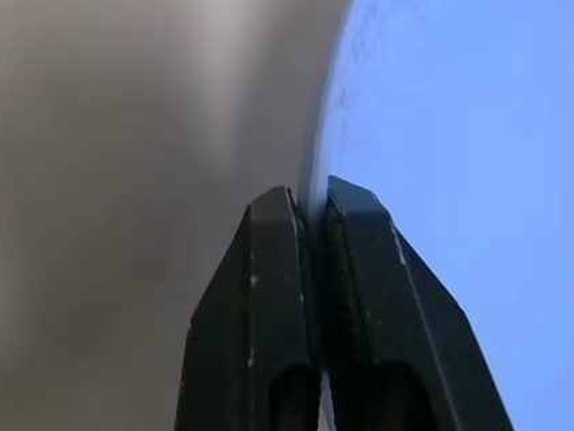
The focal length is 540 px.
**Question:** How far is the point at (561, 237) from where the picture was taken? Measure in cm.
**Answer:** approx. 13.9 cm

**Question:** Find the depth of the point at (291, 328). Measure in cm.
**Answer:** approx. 6.5 cm

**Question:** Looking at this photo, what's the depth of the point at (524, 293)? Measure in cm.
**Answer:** approx. 13.4 cm

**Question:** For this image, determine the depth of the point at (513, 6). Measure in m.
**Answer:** approx. 0.133 m

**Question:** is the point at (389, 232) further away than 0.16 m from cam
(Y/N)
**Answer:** N

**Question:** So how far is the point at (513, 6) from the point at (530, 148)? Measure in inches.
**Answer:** approx. 1.4 in

